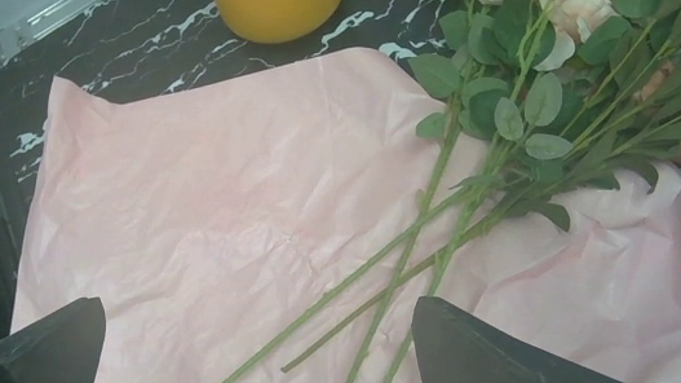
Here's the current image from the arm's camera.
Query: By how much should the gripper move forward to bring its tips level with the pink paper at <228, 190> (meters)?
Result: 0.253 m.
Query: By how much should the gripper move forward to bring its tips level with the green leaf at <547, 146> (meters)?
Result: 0.203 m.
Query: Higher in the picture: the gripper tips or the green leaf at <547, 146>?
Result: The green leaf at <547, 146>.
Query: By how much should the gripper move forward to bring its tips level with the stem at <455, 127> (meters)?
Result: 0.250 m.
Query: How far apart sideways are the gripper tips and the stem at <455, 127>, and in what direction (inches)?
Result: Right: 5.9 in.
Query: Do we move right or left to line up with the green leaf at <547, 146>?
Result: Right.
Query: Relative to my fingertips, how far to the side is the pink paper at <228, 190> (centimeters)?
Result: Left: 2.6 cm.
